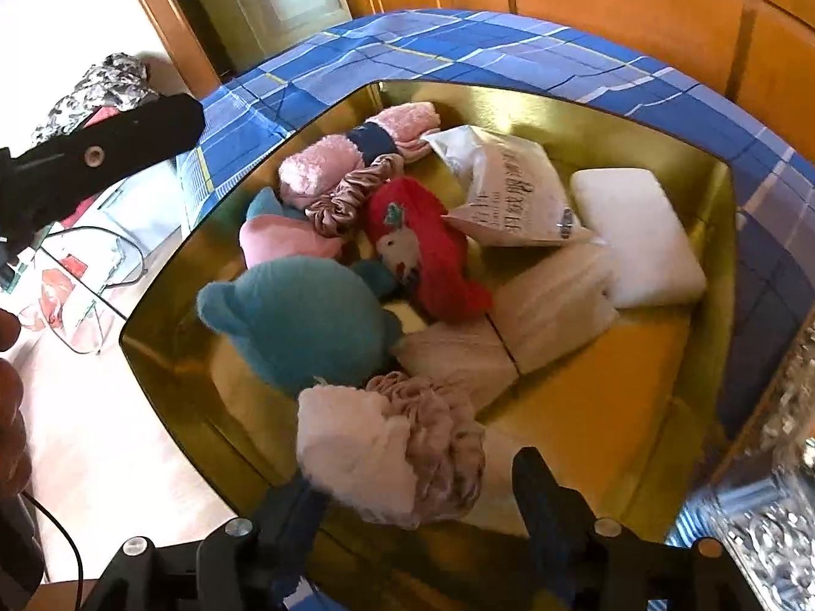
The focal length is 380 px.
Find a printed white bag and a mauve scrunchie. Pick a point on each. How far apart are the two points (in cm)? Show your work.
Printed white bag: at (508, 191), depth ≈ 17.0 cm
Mauve scrunchie: at (441, 446), depth ≈ 11.3 cm
Offset across the image ≈ 11.6 cm
Depth offset = 17.0 - 11.3 = 5.7 cm
Distance = √(offset across the image² + depth offset²) = √(11.6² + 5.7²) = 12.9 cm
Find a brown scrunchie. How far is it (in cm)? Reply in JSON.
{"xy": [357, 191], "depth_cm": 19.1}
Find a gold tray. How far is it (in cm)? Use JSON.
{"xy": [551, 106], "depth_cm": 19.7}
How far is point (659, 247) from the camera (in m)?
0.165
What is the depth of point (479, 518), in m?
0.150
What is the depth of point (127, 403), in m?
0.978
